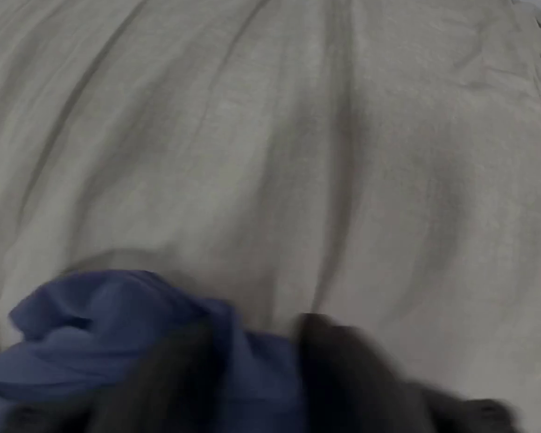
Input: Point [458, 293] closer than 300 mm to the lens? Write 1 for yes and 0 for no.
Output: 1
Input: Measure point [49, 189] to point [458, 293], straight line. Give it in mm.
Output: Approx. 232 mm.
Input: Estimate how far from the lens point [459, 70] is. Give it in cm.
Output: Approx. 15.4 cm.
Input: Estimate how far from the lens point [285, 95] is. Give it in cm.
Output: Approx. 13.2 cm.
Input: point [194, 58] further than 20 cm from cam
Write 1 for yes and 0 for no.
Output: 0
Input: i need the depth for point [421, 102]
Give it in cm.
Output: Approx. 14.0 cm.
